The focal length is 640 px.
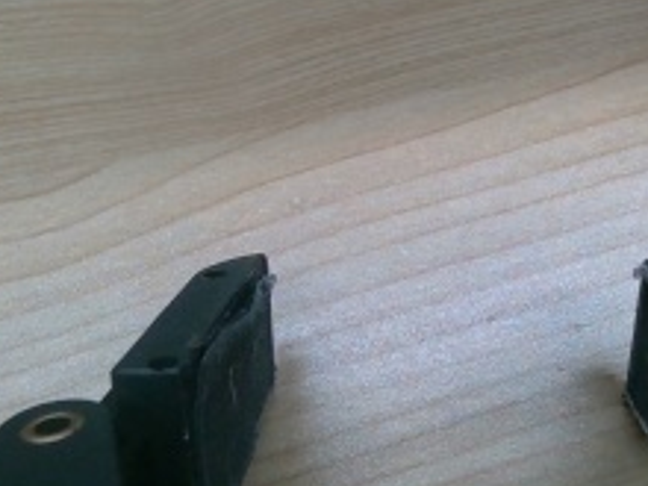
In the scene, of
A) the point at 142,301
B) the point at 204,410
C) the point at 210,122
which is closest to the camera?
the point at 204,410

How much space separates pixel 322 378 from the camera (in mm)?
108

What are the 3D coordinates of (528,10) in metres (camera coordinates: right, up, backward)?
(0.050, 0.057, -0.154)

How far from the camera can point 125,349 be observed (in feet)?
0.374

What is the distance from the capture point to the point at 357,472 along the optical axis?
0.099 metres

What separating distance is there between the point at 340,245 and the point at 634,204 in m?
0.059

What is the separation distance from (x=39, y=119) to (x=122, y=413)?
0.095 m

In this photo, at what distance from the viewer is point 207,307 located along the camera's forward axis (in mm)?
83

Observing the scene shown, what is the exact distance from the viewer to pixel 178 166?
0.135m

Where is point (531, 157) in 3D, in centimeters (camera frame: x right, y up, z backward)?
(4.3, 1.8, -12.9)

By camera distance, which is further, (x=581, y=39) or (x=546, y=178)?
(x=581, y=39)

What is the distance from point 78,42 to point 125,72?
16mm

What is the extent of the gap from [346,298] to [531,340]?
3.4cm

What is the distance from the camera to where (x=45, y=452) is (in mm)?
65

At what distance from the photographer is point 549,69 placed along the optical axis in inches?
5.62

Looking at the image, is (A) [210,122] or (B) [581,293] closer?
(B) [581,293]

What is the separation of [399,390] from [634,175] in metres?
0.067

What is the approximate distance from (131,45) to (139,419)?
11.0 centimetres

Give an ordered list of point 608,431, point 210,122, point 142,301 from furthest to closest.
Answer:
1. point 210,122
2. point 142,301
3. point 608,431

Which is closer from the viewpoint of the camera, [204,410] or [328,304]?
[204,410]

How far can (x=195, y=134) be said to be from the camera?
0.458 feet

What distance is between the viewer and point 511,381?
104 millimetres

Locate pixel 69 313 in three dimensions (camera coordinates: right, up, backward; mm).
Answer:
(-45, -13, -119)
